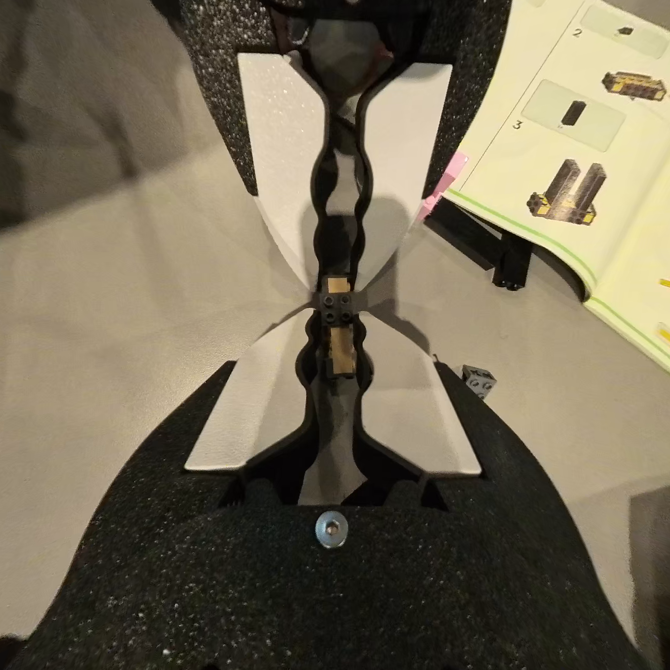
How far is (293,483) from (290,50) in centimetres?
18.6

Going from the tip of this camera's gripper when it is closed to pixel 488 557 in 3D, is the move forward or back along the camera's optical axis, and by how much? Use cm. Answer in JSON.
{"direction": "back", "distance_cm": 9.7}

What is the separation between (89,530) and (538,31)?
31.9cm

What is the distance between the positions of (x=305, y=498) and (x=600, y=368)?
197 millimetres

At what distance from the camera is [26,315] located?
0.137 m

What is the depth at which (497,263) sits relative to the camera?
170mm

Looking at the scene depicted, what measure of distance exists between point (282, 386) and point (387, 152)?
9.1 centimetres

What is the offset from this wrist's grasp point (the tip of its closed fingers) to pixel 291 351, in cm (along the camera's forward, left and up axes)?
(-4.5, 1.5, -1.5)

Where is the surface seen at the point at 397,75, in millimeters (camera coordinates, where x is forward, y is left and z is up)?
(89, -20, 82)

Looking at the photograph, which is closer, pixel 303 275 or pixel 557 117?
pixel 303 275

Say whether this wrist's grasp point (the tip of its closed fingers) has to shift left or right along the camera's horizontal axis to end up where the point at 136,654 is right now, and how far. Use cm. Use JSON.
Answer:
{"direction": "left", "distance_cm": 2.6}

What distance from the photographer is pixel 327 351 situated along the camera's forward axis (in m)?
0.151

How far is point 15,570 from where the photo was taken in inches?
5.16

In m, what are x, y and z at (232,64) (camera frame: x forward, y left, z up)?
(0.085, 0.031, 0.082)

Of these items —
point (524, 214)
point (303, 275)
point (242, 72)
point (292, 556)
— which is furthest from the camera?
point (524, 214)

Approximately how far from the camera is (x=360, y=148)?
10.1cm

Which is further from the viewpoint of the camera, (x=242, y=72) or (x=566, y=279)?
(x=566, y=279)

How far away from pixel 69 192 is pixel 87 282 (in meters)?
0.046

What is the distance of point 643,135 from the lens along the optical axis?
0.171 m

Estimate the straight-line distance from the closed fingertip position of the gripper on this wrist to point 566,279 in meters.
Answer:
0.153

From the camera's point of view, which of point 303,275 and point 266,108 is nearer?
point 266,108

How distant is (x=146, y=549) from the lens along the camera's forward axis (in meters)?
0.050

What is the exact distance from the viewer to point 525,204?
0.537 feet

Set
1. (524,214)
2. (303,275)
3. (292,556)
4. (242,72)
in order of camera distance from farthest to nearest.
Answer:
1. (524,214)
2. (303,275)
3. (242,72)
4. (292,556)

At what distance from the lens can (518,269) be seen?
0.543ft

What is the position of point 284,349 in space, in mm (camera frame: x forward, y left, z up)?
(99, 18, -5)

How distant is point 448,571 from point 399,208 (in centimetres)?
11.5
